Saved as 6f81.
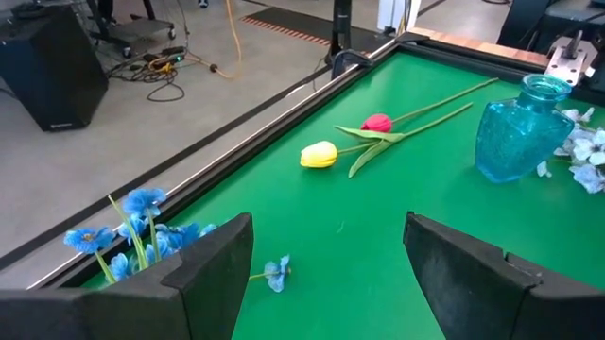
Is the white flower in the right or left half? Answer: right
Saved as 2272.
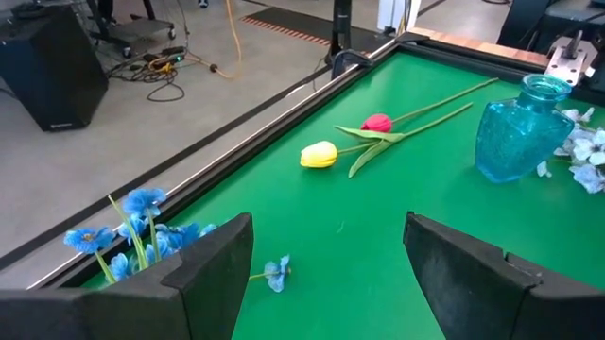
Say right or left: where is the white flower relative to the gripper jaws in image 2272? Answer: right
